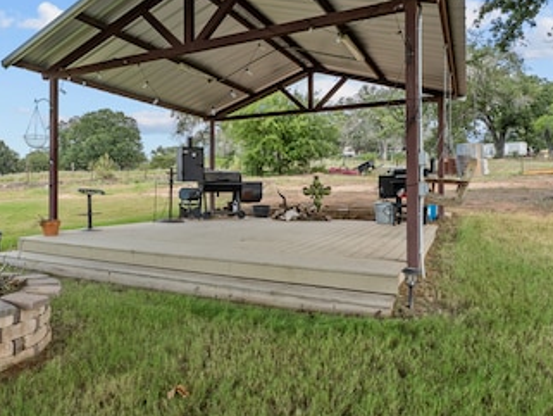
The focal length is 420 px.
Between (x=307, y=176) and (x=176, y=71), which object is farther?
(x=307, y=176)

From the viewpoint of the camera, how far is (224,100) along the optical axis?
947cm

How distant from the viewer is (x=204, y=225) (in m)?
7.28

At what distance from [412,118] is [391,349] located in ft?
6.99

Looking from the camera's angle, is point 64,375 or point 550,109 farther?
point 550,109

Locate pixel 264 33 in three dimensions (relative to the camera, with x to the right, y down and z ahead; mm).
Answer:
(-175, -1910, 4491)

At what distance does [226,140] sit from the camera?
94.9ft

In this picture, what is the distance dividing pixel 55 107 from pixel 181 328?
14.3 feet

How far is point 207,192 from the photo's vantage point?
335 inches

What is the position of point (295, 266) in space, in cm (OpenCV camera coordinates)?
(12, 55, 416)

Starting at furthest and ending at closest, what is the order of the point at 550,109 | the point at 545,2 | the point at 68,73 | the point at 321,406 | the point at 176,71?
the point at 550,109
the point at 545,2
the point at 176,71
the point at 68,73
the point at 321,406

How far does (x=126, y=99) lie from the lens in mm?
7535

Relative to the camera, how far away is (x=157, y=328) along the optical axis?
3.22 metres

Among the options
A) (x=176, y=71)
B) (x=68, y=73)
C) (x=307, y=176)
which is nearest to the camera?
(x=68, y=73)

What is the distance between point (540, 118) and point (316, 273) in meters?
40.1

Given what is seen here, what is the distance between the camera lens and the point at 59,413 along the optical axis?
6.62 feet

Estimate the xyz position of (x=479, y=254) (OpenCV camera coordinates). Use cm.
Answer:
(245, 56, 598)

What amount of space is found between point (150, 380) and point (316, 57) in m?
7.02

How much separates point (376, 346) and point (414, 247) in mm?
1358

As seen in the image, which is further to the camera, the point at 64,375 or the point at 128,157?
the point at 128,157

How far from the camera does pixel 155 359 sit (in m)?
2.68

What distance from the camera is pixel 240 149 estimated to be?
25.1 meters

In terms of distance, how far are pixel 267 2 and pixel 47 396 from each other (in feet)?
16.7
